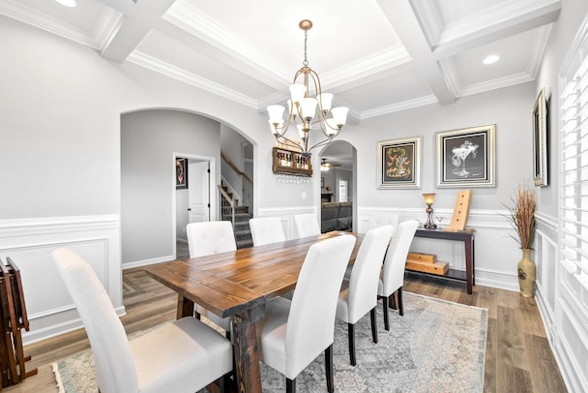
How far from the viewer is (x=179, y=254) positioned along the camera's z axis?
5.36m

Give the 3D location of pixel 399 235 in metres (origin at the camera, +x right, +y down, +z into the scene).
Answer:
(0.84, 0.31, 2.12)

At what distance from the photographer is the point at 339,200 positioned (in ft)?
45.0

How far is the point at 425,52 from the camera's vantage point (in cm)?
229

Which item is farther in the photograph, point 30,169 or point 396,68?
point 396,68

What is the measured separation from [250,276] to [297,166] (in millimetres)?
3213

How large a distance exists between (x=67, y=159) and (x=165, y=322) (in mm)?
1648

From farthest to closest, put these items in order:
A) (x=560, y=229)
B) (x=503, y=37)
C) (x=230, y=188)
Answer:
(x=230, y=188) → (x=503, y=37) → (x=560, y=229)

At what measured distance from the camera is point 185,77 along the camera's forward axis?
307 centimetres

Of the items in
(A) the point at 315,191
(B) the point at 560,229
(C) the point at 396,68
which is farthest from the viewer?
(A) the point at 315,191

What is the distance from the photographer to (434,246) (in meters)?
3.80

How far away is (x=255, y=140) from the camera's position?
403 cm

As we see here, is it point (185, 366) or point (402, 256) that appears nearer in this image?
point (185, 366)

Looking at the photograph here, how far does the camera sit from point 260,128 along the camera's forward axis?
13.5ft

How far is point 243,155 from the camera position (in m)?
7.81

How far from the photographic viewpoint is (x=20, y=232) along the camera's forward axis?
210 cm

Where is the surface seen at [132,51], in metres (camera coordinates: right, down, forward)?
(-1.55, -1.40, 2.61)

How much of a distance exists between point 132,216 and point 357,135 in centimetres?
403

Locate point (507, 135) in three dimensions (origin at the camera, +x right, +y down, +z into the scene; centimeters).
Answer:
(260, -75, 324)

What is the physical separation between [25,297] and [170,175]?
310cm

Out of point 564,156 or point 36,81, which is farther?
point 36,81

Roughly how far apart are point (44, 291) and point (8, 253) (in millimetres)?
408

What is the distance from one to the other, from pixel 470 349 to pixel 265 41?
3.02m
